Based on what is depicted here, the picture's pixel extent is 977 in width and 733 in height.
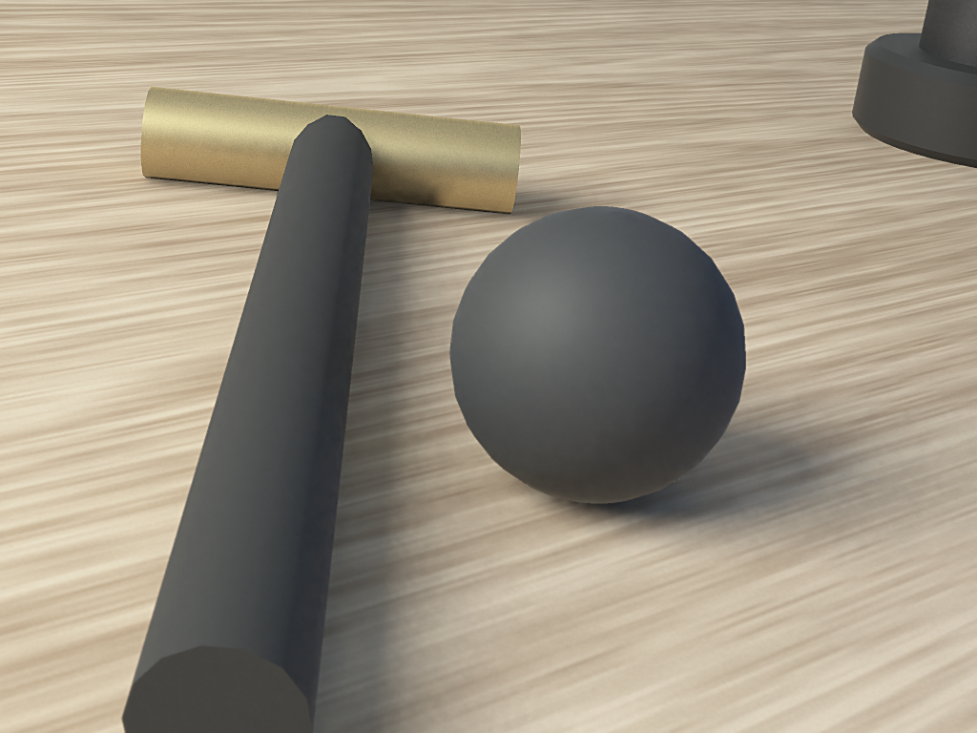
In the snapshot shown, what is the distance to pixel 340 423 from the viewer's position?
28.7 cm

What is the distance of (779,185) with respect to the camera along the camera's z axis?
0.55 m

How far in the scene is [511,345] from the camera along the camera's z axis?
0.920 feet

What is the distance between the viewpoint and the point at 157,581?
0.26 meters

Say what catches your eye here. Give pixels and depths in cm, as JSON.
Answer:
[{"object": "hammer", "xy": [283, 390], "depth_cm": 27.8}]

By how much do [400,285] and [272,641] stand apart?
210 millimetres

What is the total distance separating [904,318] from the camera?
0.43 m

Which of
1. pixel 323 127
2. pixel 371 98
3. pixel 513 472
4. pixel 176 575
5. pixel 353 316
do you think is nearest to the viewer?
pixel 176 575

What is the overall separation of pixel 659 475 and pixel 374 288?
5.40 inches

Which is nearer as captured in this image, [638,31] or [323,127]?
[323,127]

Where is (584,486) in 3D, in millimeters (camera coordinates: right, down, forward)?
(18, 22, 289)

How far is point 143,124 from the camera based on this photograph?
45.5cm

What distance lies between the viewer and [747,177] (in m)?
0.56

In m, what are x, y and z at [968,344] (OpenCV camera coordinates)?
(0.128, -0.006, 0.420)

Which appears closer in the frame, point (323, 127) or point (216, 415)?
point (216, 415)

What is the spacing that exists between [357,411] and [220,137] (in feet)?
0.50

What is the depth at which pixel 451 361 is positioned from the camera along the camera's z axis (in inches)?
11.74

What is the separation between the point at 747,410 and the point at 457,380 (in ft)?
0.30
